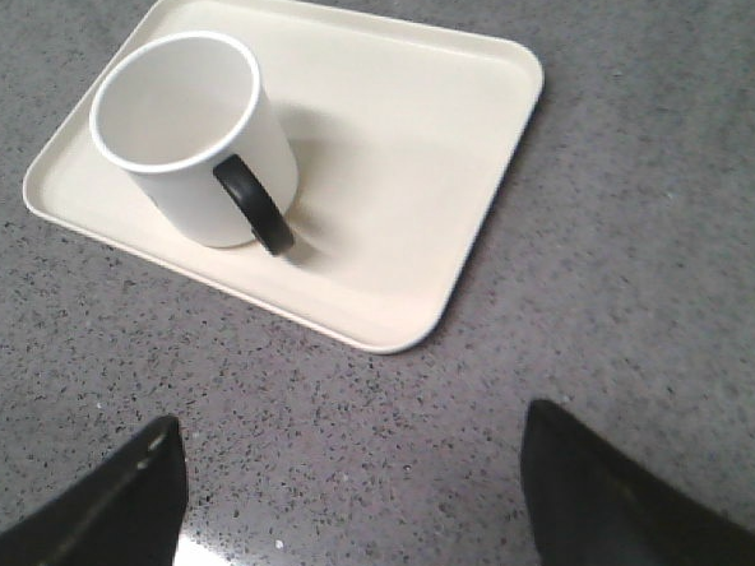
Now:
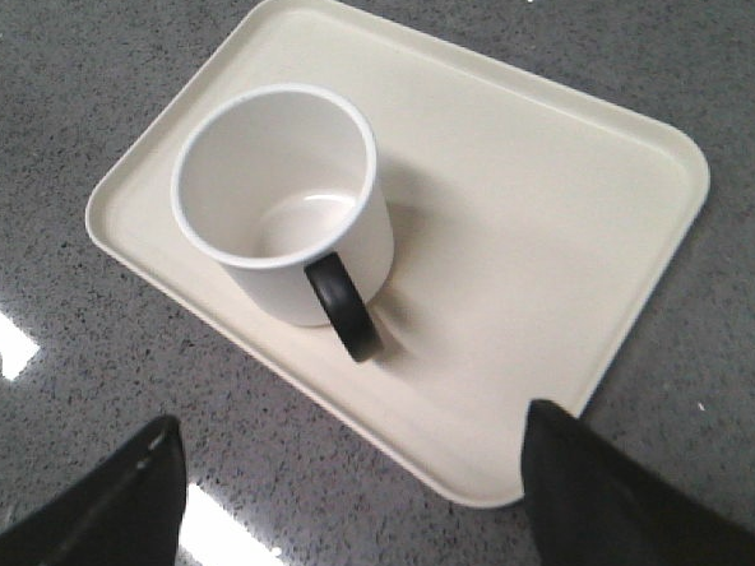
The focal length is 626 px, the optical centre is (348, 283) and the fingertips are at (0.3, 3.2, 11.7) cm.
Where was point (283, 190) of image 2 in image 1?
[193, 133]
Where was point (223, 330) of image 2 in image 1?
[160, 262]
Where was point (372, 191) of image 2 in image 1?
[260, 97]
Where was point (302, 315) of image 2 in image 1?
[225, 234]
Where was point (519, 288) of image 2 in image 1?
[404, 186]
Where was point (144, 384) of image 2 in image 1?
[94, 322]
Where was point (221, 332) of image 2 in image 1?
[158, 263]
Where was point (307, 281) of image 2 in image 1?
[218, 182]
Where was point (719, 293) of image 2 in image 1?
[564, 160]
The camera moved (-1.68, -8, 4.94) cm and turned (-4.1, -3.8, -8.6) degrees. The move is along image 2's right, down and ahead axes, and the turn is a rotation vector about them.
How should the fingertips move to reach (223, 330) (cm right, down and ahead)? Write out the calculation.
Same point in image 1: (160, 262)
Lens distortion: small
With the camera's turn undone = (160, 262) rotated by (4.1, 3.8, 8.6) degrees = (212, 193)
Disparity in y = 193 − 330 = -137 px
Pixels from centre = 193 − 283 = -90 px
Depth = (focal length × move down − pixels from centre × move ahead) ÷ disparity = (626 × (-8) − (-90) × 4.94) ÷ (-137) = (-5008 − (-444.6)) ÷ (-137) = -4563.4 ÷ (-137) = 33.3 cm
Right of the camera = (x − centre x) × depth ÷ focal length = (223 − 348) × 33.3 ÷ 626 = -6.6 cm
Down from the camera = (y − centre y) × depth ÷ focal length = (330 − 283) × 33.3 ÷ 626 = 2.5 cm
From the fingertips = (right, down, depth) − fingertips = (-6.6, 2.5, 33.3) − (0.3, 3.2, 11.7) = (-6.9, -0.7, 21.6) cm
Would the fingertips close on that exact spot? no
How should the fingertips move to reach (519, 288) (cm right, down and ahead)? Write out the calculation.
Same point in image 1: (404, 186)
Lens distortion: small
With the camera's turn undone = (404, 186) rotated by (4.1, 3.8, 8.6) degrees = (465, 151)
Disparity in y = 151 − 288 = -137 px
Pixels from centre = 151 − 283 = -132 px
Depth = (focal length × move down − pixels from centre × move ahead) ÷ disparity = (626 × (-8) − (-132) × 4.94) ÷ (-137) = (-5008 − (-652.08)) ÷ (-137) = -4355.92 ÷ (-137) = 31.8 cm
Right of the camera = (x − centre x) × depth ÷ focal length = (519 − 348) × 31.8 ÷ 626 = 8.7 cm
Down from the camera = (y − centre y) × depth ÷ focal length = (288 − 283) × 31.8 ÷ 626 = 0.3 cm
From the fingertips = (right, down, depth) − fingertips = (8.7, 0.3, 31.8) − (0.3, 3.2, 11.7) = (8.4, -2.9, 20.1) cm
Would the fingertips close on that exact spot? no
